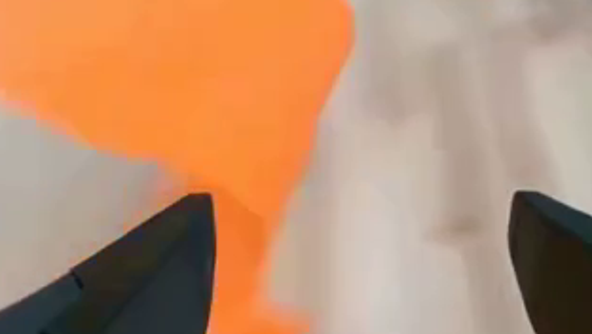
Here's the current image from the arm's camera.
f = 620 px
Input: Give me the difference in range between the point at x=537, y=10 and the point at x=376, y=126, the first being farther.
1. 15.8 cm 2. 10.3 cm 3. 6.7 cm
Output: 2
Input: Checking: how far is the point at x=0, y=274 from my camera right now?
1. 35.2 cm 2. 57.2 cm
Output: 1
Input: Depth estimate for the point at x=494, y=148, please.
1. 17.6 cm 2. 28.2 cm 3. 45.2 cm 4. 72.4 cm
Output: 3
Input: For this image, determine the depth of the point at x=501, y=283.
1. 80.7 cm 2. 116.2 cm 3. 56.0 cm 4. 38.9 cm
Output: 4
